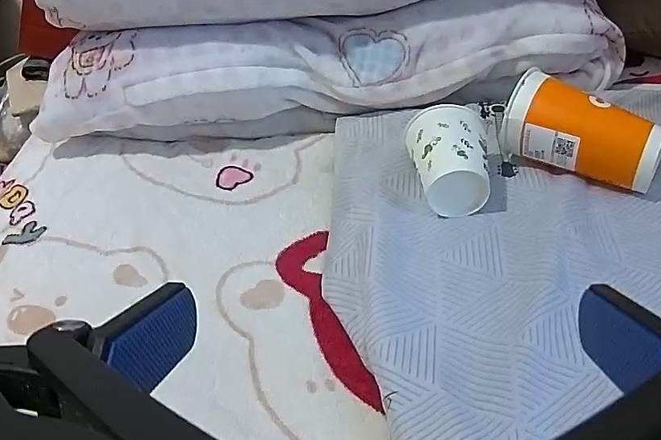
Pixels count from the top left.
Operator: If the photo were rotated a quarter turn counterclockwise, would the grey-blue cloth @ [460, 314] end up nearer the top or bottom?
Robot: top
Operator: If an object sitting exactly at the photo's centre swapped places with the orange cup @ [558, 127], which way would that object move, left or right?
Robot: right
